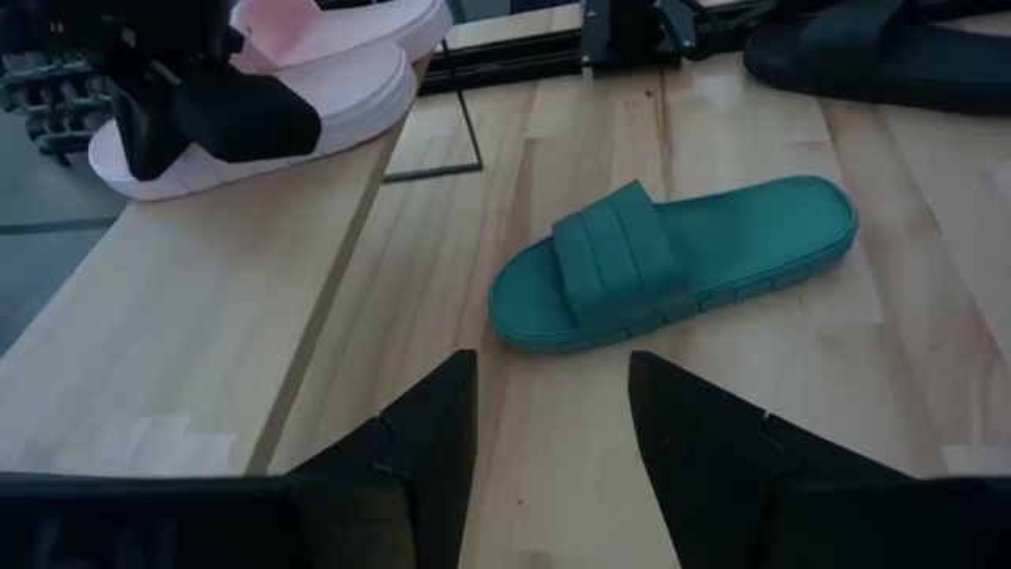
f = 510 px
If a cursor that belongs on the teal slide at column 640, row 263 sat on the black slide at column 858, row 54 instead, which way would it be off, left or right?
right

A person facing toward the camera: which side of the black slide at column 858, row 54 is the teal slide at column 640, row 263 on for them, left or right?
right

